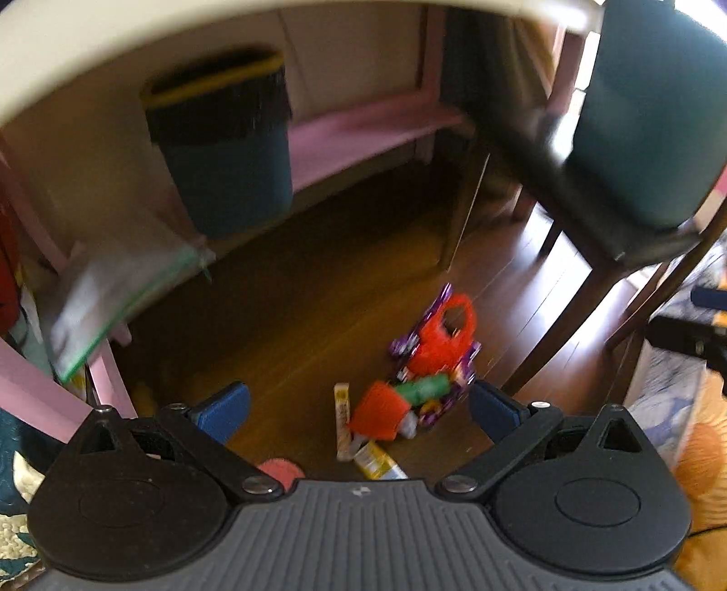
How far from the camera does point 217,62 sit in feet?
1.407

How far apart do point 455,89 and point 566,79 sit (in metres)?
0.377

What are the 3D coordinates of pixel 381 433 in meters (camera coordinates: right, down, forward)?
(0.037, 0.227, 0.553)

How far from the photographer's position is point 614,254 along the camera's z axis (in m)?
0.304

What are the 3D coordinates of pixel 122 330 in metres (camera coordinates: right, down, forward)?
(-0.596, 0.072, 0.699)

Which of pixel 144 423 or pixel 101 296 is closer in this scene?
pixel 144 423

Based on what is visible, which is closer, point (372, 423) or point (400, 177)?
point (372, 423)

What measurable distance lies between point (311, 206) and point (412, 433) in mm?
733

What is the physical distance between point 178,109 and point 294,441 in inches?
23.21

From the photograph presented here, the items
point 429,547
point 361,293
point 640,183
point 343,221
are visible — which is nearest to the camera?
point 429,547

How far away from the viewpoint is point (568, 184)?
1.153 ft

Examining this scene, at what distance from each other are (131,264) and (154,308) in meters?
0.354

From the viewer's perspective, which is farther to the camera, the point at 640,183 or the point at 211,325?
the point at 211,325

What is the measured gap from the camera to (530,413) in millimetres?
91

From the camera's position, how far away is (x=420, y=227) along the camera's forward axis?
95.6 centimetres

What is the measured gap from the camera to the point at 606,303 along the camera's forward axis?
0.786 meters

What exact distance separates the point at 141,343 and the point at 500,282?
0.937m

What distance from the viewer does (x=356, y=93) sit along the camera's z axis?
0.835 m

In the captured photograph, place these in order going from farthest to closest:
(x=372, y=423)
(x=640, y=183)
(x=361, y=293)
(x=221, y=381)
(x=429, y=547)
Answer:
(x=361, y=293)
(x=221, y=381)
(x=372, y=423)
(x=640, y=183)
(x=429, y=547)

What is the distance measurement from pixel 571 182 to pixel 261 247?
2.585ft

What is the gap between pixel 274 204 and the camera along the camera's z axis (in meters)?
0.565

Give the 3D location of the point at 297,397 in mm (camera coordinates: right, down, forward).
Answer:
(-126, 192, 659)

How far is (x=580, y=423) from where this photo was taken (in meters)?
0.078
